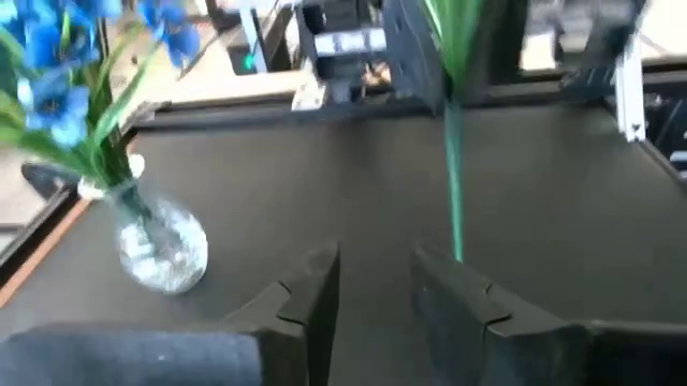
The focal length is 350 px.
<question>Facing the lens head-on, would the long leaf at 111,117 be off to your left or right?</question>
<answer>Right.</answer>
<question>If the bloom at 54,102 is the target, is a rightward correction in the camera view the wrong move?</question>
<answer>Yes.</answer>
<question>Coming at the bloom at 54,102 from the side nearest the gripper: is that from the right or left in the image?</question>
<answer>Right.</answer>
